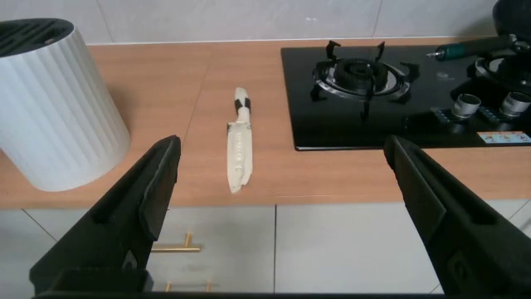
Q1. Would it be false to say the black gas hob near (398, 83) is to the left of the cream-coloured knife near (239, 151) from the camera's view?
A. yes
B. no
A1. A

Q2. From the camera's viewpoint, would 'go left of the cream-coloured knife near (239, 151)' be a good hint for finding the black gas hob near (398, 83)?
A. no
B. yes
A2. A

